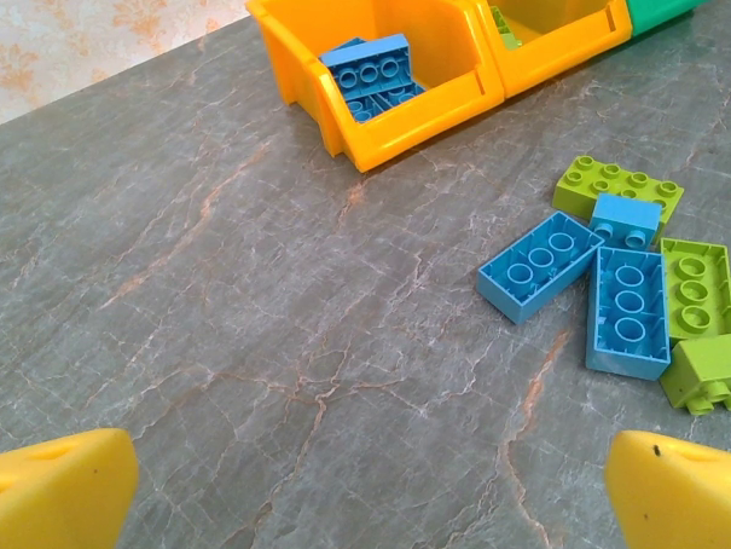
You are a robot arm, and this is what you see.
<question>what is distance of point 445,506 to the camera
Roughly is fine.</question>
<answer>0.21 m.</answer>
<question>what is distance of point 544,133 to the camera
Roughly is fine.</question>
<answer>0.35 m.</answer>
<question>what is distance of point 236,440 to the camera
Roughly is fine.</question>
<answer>0.24 m.</answer>
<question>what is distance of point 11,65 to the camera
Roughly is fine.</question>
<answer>0.48 m.</answer>
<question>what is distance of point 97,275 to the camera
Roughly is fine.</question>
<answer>0.33 m.</answer>
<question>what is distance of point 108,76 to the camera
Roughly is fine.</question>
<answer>0.53 m.</answer>
